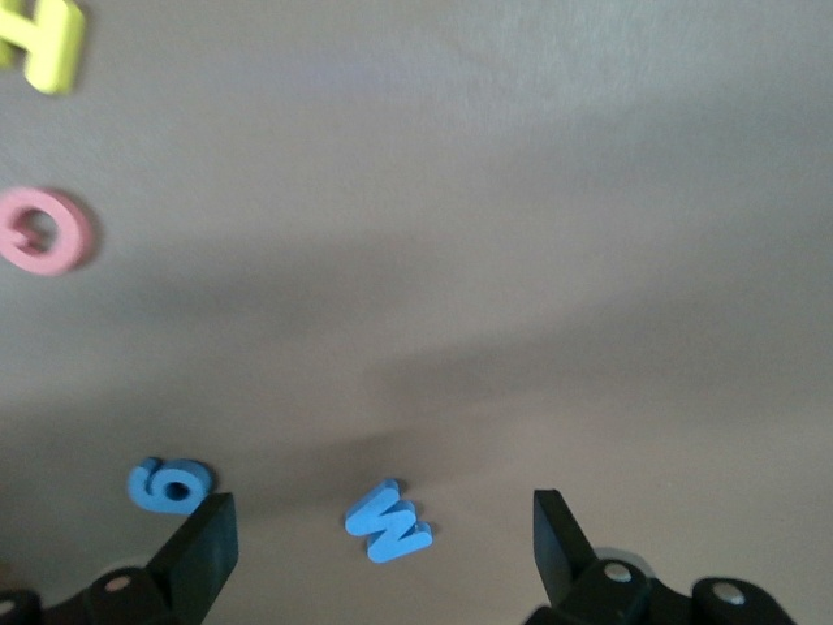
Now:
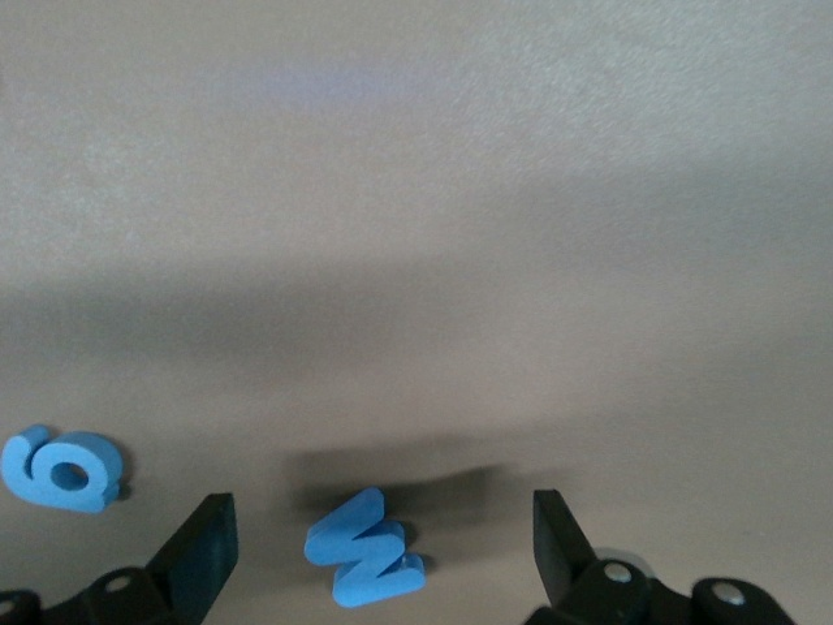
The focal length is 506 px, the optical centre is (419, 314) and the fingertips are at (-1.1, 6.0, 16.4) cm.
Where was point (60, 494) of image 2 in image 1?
[171, 503]
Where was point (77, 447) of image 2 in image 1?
[178, 470]
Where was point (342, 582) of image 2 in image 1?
[374, 546]
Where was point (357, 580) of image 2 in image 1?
[384, 543]
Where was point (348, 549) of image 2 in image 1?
[375, 523]
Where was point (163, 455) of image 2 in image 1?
[236, 468]
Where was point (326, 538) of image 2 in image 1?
[359, 517]
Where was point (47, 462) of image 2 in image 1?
[160, 483]
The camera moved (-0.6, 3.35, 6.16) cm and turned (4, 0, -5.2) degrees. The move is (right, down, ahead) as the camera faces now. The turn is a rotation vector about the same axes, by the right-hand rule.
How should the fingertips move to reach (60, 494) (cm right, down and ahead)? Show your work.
Match in image 1: (171, 503)
Lens distortion: small
With the camera's turn undone = (171, 503) rotated by (-4, 0, 5.2) degrees = (146, 520)
Disparity in x = 146 - 60 = 86 px
Pixels from centre = 146 - 419 = -273 px
Depth = (focal length * move right - pixels from centre * move ahead) / disparity = (506 * (-0.6) - (-273) * 6.16) / 86 = (-303.6 - (-1681.68)) / 86 = 1378.08 / 86 = 16.0 cm
Right of the camera: about -11.5 cm
Down from the camera: about 5.8 cm
From the fingertips = (right, down, depth) - fingertips = (-11.5, 5.8, 16.0) - (-1.1, 6.0, 16.4) = (-10.4, -0.2, -0.4) cm
Between the fingers? no
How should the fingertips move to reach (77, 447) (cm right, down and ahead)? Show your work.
Match in image 1: (178, 470)
Lens distortion: small
With the camera's turn undone = (178, 470) rotated by (-4, 0, 5.2) degrees = (157, 486)
Disparity in x = 157 - 77 = 80 px
Pixels from centre = 157 - 419 = -262 px
Depth = (focal length * move right - pixels from centre * move ahead) / disparity = (506 * (-0.6) - (-262) * 6.16) / 80 = (-303.6 - (-1613.92)) / 80 = 1310.32 / 80 = 16.4 cm
Right of the camera = (x - centre x) * depth / focal length = (77 - 419) * 16.4 / 506 = -11.1 cm
Down from the camera = (y - centre y) * depth / focal length = (447 - 314) * 16.4 / 506 = 4.3 cm
From the fingertips = (right, down, depth) - fingertips = (-11.1, 4.3, 16.4) - (-1.1, 6.0, 16.4) = (-10.0, -1.7, 0.0) cm
Between the fingers? no
